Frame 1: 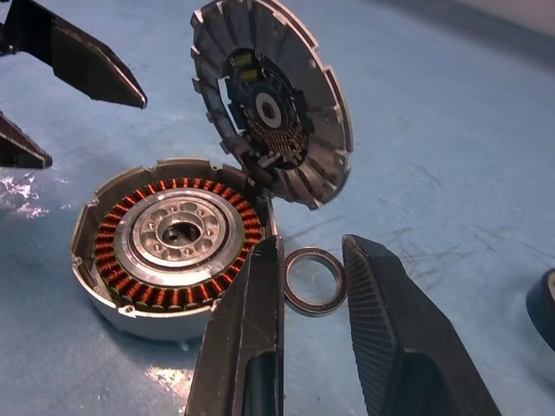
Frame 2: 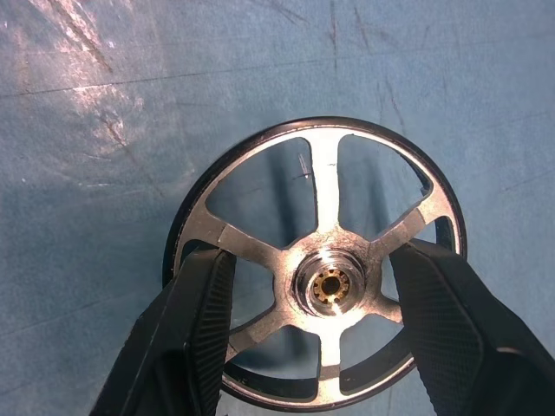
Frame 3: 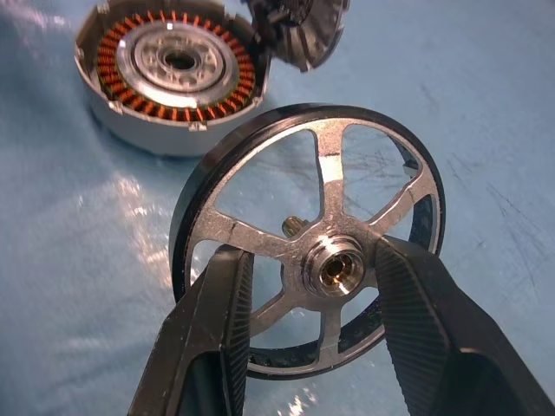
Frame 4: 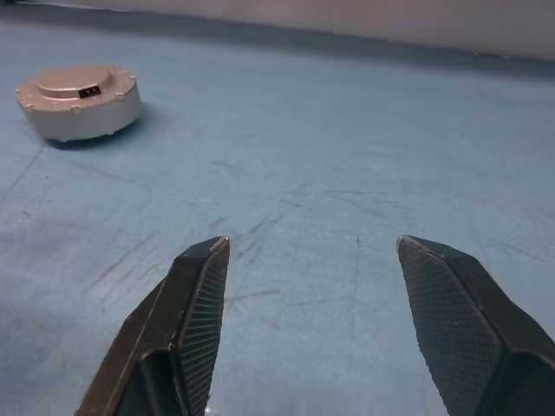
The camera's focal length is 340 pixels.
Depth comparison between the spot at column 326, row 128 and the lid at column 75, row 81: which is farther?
the spot at column 326, row 128
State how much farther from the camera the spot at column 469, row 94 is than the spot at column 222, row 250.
287 millimeters
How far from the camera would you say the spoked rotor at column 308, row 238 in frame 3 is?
90 millimeters
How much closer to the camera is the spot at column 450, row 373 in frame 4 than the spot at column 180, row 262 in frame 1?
71 millimeters
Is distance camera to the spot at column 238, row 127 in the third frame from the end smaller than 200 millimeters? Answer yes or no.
yes
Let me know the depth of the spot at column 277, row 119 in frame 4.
323 millimeters
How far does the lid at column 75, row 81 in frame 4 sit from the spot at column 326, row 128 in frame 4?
212 millimeters
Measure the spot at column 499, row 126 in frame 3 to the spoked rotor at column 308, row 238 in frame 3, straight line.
251 millimeters
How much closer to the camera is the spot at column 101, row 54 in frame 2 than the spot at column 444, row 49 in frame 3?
192 millimeters
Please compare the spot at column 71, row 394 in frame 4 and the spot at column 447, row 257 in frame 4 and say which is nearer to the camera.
the spot at column 447, row 257 in frame 4
